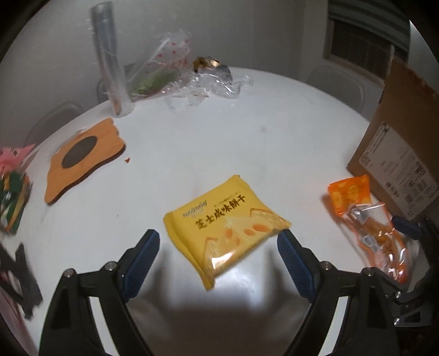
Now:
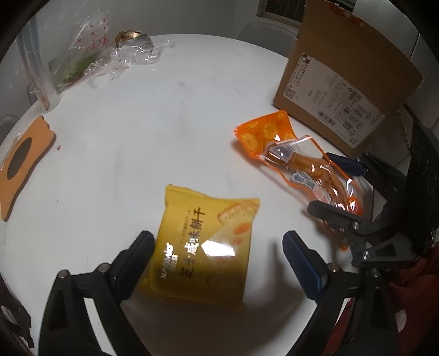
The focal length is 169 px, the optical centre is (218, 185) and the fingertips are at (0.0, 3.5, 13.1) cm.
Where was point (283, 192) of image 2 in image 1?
[353, 250]
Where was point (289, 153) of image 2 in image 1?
[365, 216]
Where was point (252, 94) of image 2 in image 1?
[326, 153]
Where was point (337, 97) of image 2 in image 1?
[405, 170]
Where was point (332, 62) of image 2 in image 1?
[406, 134]
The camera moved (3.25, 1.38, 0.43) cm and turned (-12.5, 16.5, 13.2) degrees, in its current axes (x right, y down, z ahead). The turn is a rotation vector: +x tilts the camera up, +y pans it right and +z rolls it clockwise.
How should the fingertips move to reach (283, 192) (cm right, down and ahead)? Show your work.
In image 1: (353, 250)
Lens distortion: too large to triangulate
Depth ≈ 16.0 cm
Right of the camera ≈ 6.5 cm
Down from the camera ≈ 0.7 cm
From the fingertips = (right, down, depth) - fingertips = (6.5, 0.7, 16.0) - (0.0, 3.5, 13.1) = (6.5, -2.8, 2.9) cm
Would the fingertips close on that exact spot? no
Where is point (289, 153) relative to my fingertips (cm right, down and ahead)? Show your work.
In image 1: (365, 216)
Lens distortion: too large to triangulate
Depth ≈ 16.3 cm
Right of the camera ≈ 7.4 cm
Down from the camera ≈ -3.3 cm
From the fingertips = (right, down, depth) - fingertips = (7.4, -3.3, 16.3) - (0.0, 3.5, 13.1) = (7.4, -6.8, 3.2) cm
Would the fingertips close on that exact spot? no
